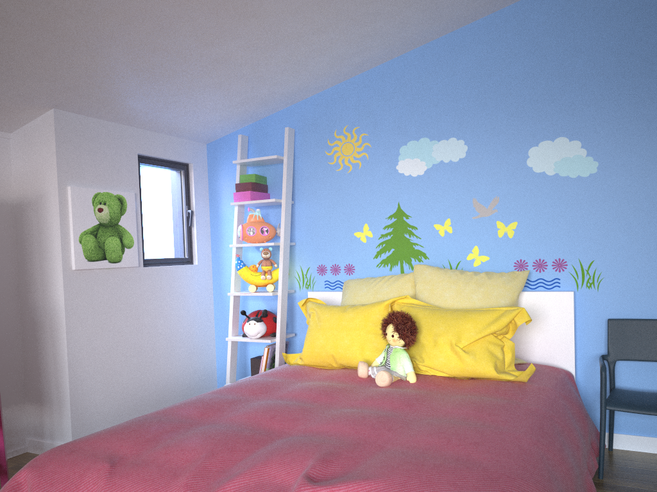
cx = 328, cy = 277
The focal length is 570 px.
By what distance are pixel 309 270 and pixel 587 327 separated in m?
1.66

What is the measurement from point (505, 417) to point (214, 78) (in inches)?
88.0

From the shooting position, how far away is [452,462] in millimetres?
1563

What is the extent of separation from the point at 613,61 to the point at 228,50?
6.22ft

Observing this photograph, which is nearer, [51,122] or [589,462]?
[589,462]

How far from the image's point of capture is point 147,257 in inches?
141

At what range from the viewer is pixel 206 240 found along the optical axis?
3.98 meters

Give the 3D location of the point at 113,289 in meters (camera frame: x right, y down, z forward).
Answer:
(-1.23, 0.07, 3.25)

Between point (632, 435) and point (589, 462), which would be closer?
point (589, 462)

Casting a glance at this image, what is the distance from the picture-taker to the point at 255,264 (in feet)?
12.7

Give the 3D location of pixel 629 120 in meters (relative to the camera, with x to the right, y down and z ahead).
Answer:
(1.48, -0.77, 2.79)

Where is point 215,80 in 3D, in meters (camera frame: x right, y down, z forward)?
(-0.61, -1.06, 3.05)

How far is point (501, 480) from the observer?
4.94 feet

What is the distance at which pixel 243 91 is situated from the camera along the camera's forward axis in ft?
10.7

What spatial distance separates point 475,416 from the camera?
1.97 meters

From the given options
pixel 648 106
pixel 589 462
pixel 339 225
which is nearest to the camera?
pixel 589 462

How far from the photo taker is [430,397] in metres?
2.24

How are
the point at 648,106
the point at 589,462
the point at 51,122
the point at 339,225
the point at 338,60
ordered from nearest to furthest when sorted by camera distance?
the point at 589,462 < the point at 648,106 < the point at 51,122 < the point at 338,60 < the point at 339,225

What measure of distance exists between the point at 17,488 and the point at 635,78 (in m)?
3.11

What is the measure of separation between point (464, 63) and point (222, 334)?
92.9 inches

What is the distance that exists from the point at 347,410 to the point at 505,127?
185 cm

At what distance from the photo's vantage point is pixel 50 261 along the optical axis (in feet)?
9.84

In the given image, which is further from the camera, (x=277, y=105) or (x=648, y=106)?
(x=277, y=105)
